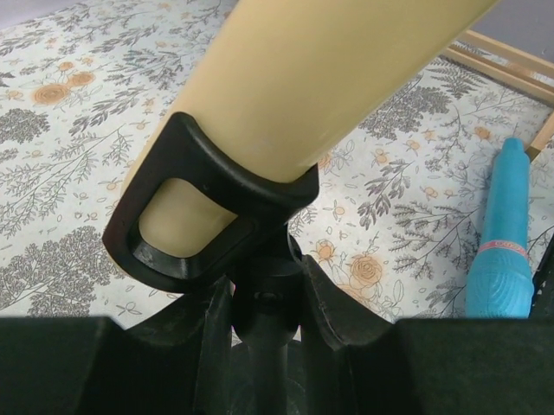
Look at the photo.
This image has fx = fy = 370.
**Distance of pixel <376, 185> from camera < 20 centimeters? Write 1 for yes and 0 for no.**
0

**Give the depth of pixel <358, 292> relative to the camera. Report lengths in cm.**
I'd estimate 30.3 centimeters.

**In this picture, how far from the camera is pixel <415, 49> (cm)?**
Estimated at 6.7 centimeters.

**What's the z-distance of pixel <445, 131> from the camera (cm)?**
The camera is 43.4 centimeters from pixel <445, 131>.

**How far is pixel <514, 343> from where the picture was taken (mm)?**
Somewhere near 32 millimeters.

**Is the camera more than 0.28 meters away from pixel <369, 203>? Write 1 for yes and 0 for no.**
1

